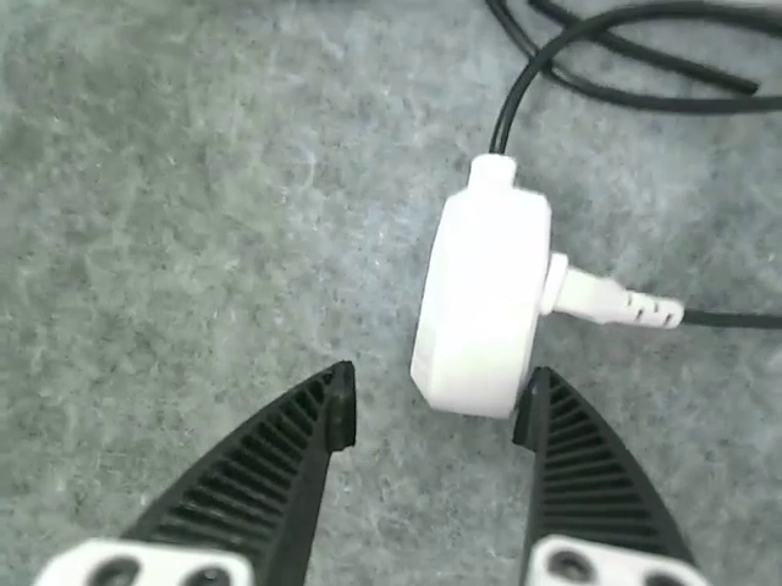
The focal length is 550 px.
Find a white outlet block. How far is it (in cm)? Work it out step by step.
Pixel: (483, 307)
Endpoints: (460, 411), (510, 157)
Size in the image = √((510 − 460)² + (411 − 157)²) = 259 px
Physical size ≈ 6.0 cm
Depth = focal length × physical size ÷ size in the image = 550 × 6.0 ÷ 259 = 12.7 cm
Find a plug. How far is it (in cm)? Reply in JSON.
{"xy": [605, 297], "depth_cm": 12.8}
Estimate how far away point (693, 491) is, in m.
0.143
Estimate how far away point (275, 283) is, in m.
0.145
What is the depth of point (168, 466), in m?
0.146
